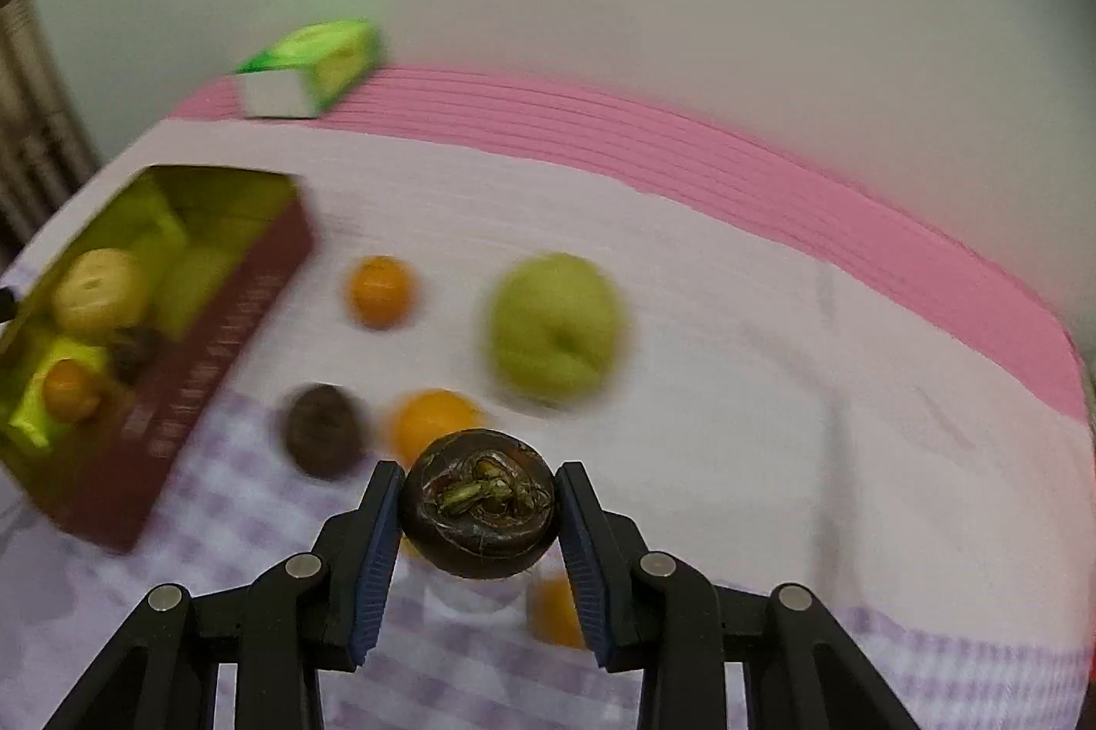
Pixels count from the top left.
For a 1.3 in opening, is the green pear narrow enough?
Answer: No
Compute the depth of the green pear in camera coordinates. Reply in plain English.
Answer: Looks like 7.5 in.
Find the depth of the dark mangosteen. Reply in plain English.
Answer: Depth: 4.1 in.
